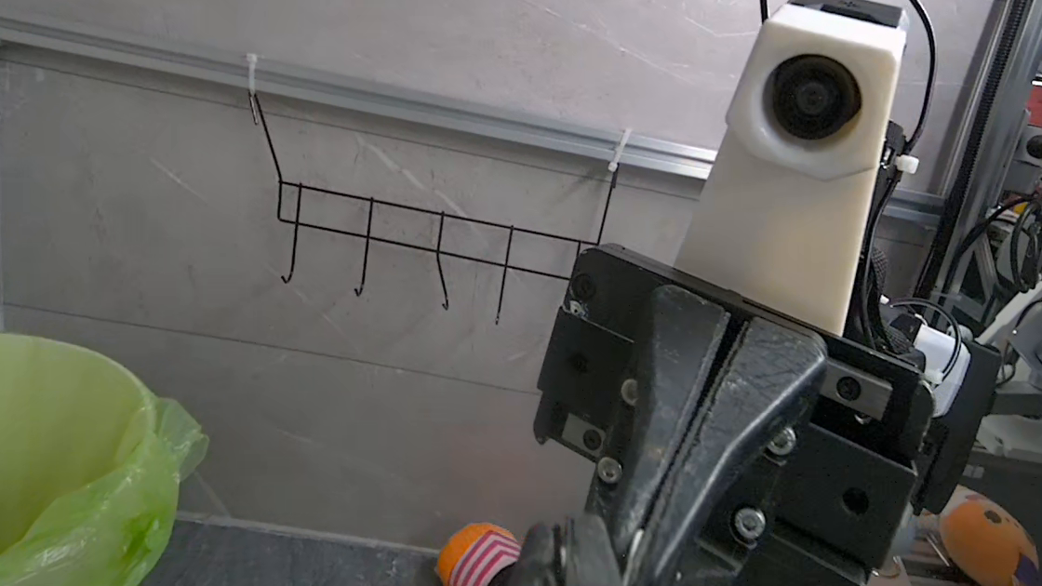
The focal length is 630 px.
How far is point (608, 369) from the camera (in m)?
0.180
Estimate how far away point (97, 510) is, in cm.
31.6
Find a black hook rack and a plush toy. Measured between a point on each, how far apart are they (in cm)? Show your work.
Black hook rack: pixel (376, 205), depth ≈ 68.2 cm
Plush toy: pixel (990, 546), depth ≈ 83.9 cm
Offset in the image plane ≈ 88.8 cm
Depth offset = 83.9 - 68.2 = 15.7 cm
Distance = sqrt(offset in the image plane^2 + depth offset^2) = sqrt(88.8^2 + 15.7^2) = 90.2 cm
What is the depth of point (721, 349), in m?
0.157
